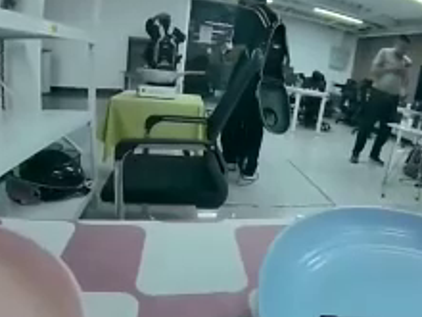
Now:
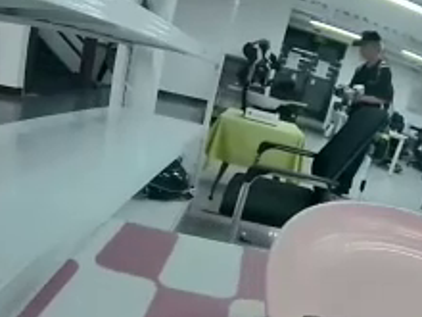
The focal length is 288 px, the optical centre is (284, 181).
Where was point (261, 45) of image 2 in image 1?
[162, 20]
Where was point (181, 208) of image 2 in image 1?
[80, 204]
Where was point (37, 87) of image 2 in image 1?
out of view
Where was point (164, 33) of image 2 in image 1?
out of view
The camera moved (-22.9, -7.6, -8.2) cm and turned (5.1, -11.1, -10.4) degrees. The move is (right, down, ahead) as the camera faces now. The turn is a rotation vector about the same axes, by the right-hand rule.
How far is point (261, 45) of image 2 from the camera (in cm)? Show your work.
In image 1: (162, 20)
Lens distortion: too large to triangulate
Depth ≈ 429.9 cm
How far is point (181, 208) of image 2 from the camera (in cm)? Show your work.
In image 1: (80, 204)
Lens distortion: too large to triangulate
Depth ≈ 153.1 cm
